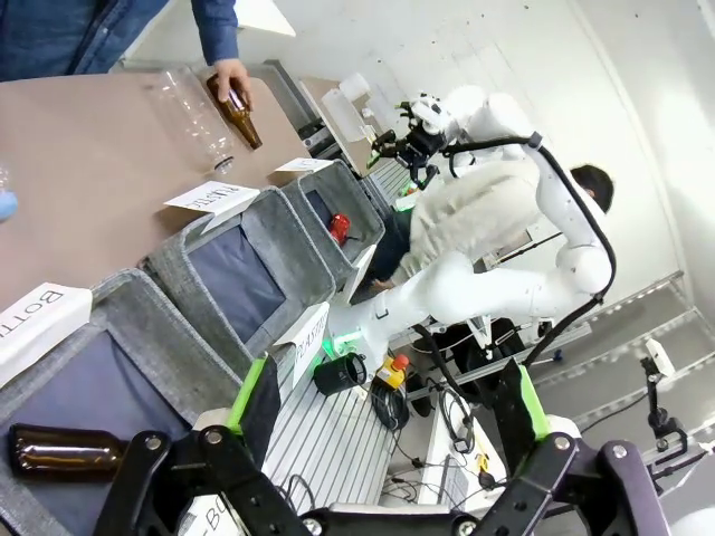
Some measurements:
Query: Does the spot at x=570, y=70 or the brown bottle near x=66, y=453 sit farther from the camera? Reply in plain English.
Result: Of the pair the spot at x=570, y=70 and the brown bottle near x=66, y=453, the one farther out is the spot at x=570, y=70.
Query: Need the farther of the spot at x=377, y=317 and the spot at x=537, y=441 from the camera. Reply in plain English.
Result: For the spot at x=377, y=317 versus the spot at x=537, y=441, the deeper object is the spot at x=377, y=317.
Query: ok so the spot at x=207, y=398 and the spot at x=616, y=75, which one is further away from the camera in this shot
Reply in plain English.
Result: Of the spot at x=207, y=398 and the spot at x=616, y=75, the one farther from the camera is the spot at x=616, y=75.
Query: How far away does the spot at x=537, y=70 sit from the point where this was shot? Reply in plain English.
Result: From the viewpoint of this photo, the spot at x=537, y=70 is 2.62 m away.
